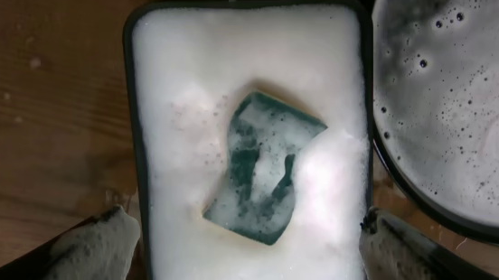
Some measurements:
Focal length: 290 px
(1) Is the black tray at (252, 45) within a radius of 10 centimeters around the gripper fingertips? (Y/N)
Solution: N
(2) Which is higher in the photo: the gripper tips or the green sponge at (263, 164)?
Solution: The green sponge at (263, 164)
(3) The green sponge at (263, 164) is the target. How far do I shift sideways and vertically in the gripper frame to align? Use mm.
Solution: Right by 15 millimeters, down by 68 millimeters
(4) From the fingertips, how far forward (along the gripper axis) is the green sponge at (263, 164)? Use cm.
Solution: Roughly 12.8 centimeters
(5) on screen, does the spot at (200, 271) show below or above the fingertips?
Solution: Below
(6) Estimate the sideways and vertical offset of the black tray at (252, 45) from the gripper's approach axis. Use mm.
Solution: Right by 6 millimeters, up by 21 millimeters
